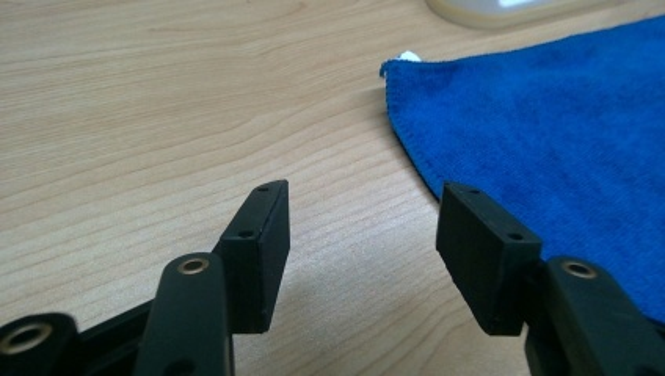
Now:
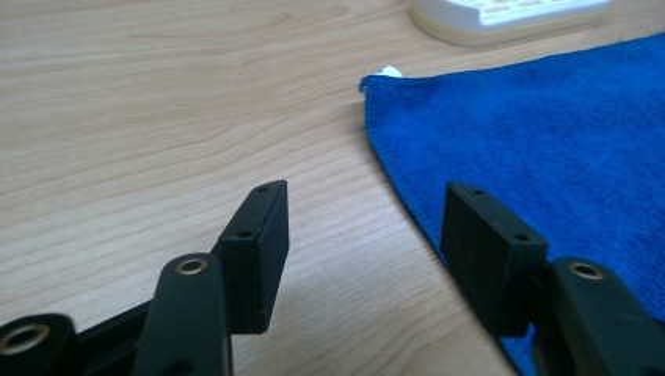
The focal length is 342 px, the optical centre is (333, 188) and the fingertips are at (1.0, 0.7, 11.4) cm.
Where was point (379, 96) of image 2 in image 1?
[400, 80]
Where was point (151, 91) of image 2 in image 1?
[173, 84]
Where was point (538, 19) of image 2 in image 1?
out of view
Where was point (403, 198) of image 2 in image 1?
[428, 181]
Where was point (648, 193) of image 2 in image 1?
out of view
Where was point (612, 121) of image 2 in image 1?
[640, 99]
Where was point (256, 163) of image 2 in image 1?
[279, 151]
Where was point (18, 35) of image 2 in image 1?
[41, 33]
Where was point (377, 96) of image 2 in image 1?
[398, 80]
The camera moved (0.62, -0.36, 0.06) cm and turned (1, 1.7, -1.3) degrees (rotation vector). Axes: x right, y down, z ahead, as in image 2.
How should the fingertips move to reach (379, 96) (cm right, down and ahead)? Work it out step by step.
Match in image 1: (400, 80)
Lens distortion: small
With the camera's turn undone = (400, 80) rotated by (-1, -1.7, 1.3) degrees = (392, 89)
Parallax in x = 392 - 379 = 13 px
Pixels from centre = 392 - 333 = 59 px
Depth = (focal length * move right - pixels from centre * move ahead) / parallax = (342 * 0.62 - 59 * 0.06) / 13 = (212.04 - 3.54) / 13 = 208.5 / 13 = 16.0 cm
Right of the camera = (x - centre x) * depth / focal length = (379 - 333) * 16.0 / 342 = 2.2 cm
Down from the camera = (y - centre y) * depth / focal length = (96 - 188) * 16.0 / 342 = -4.3 cm
Offset = (right, down, depth) - fingertips = (2.2, -4.3, 16.0) - (1.0, 0.7, 11.4) = (1.2, -5.0, 4.6) cm
If I closed now, would that point be between the fingertips? no
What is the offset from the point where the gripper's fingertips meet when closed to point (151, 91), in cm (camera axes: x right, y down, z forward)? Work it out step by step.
Match in image 1: (173, 84)
Lens distortion: small
With the camera's turn undone = (173, 84) rotated by (-1, -1.7, 1.3) degrees = (164, 85)
Parallax in x = 164 - 151 = 13 px
Pixels from centre = 164 - 333 = -169 px
Depth = (focal length * move right - pixels from centre * move ahead) / parallax = (342 * 0.62 - (-169) * 0.06) / 13 = (212.04 - (-10.14)) / 13 = 222.18 / 13 = 17.1 cm
Right of the camera = (x - centre x) * depth / focal length = (151 - 333) * 17.1 / 342 = -9.1 cm
Down from the camera = (y - centre y) * depth / focal length = (91 - 188) * 17.1 / 342 = -4.9 cm
Offset = (right, down, depth) - fingertips = (-9.1, -4.9, 17.1) - (1.0, 0.7, 11.4) = (-10.1, -5.6, 5.7) cm
If I closed now, would that point be between the fingertips? no
